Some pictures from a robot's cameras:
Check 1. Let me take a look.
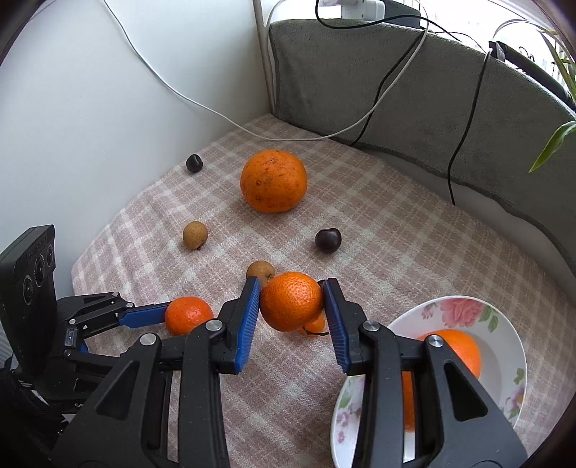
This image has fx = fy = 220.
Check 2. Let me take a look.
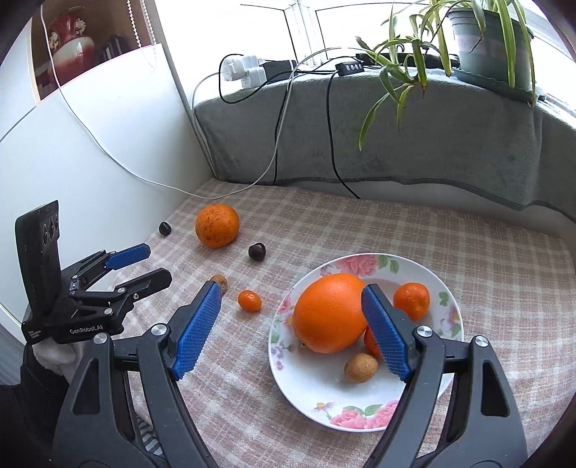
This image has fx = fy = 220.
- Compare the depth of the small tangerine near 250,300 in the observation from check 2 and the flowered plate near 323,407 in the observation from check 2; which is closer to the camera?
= flowered plate
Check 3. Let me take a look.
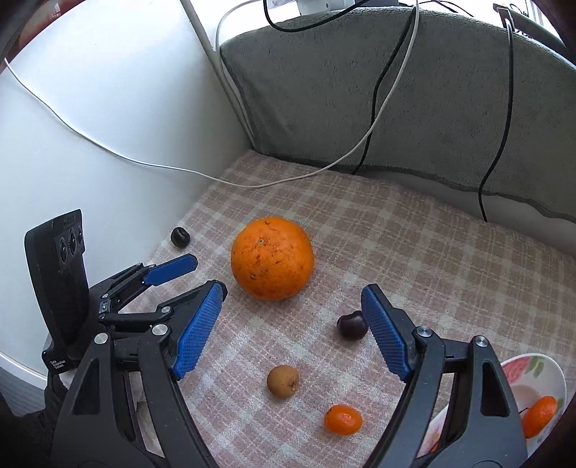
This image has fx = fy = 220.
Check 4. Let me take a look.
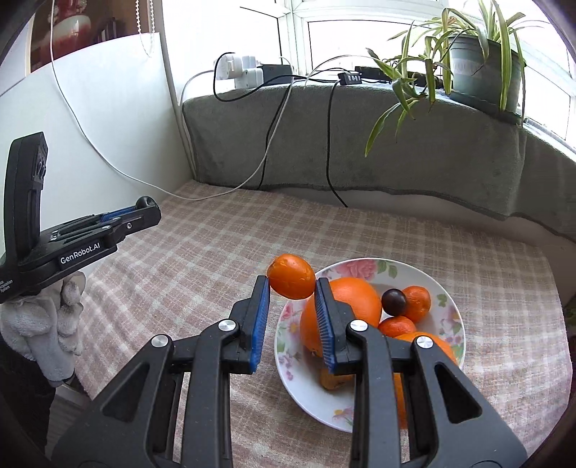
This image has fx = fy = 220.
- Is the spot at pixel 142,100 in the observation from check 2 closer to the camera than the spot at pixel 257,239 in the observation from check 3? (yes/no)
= no
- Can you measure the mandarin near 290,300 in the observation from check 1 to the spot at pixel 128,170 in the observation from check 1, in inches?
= 13.0
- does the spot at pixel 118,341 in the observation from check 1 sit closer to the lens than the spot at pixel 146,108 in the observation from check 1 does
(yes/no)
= yes
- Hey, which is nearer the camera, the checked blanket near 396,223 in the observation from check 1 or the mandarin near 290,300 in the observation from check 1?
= mandarin
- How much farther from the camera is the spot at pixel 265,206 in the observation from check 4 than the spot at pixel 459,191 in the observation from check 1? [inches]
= 6.0
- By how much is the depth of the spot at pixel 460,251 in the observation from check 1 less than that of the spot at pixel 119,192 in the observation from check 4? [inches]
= 5.9
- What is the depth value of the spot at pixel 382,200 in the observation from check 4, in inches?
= 13.6
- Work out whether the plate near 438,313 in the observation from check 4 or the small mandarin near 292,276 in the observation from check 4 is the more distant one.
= plate
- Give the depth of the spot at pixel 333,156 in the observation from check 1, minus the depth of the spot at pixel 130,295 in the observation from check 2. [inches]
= 6.5
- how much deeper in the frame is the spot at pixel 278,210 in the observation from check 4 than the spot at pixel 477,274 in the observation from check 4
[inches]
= 5.8
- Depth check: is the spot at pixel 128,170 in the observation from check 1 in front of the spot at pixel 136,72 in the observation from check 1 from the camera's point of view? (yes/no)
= no
